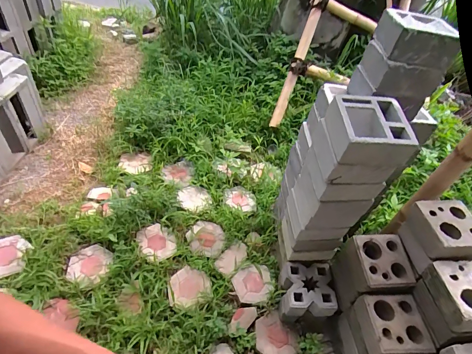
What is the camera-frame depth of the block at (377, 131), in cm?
94.3
